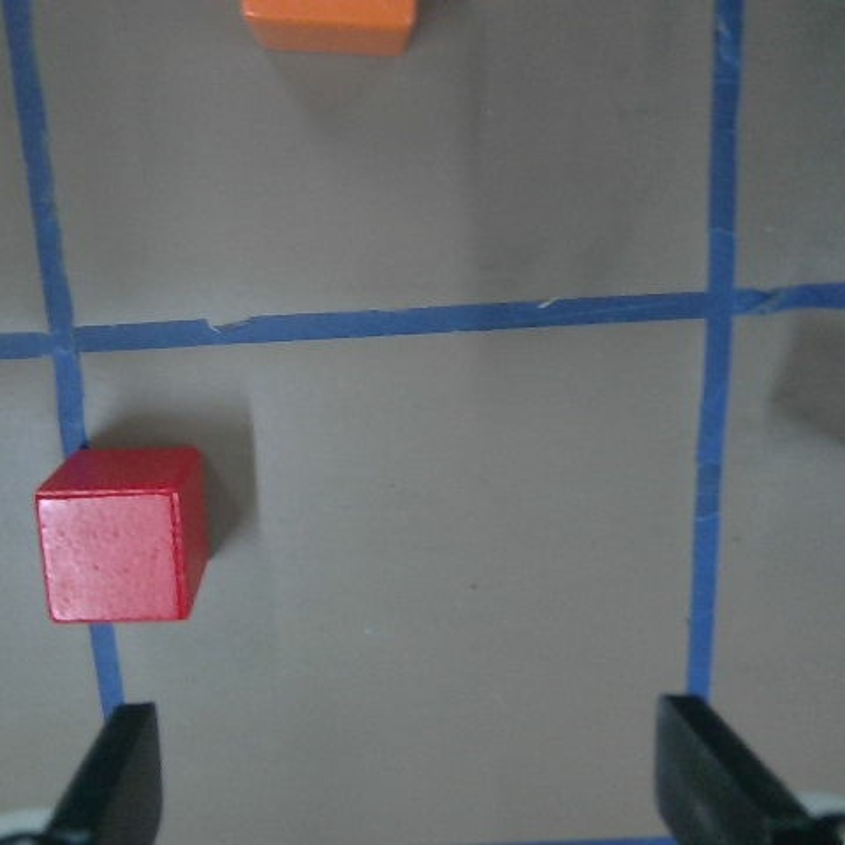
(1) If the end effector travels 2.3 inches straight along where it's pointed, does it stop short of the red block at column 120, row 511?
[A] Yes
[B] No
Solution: [A] Yes
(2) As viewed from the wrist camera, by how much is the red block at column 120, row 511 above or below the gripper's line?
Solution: 0.6 inches up.
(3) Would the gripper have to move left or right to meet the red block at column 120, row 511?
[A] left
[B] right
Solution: [A] left
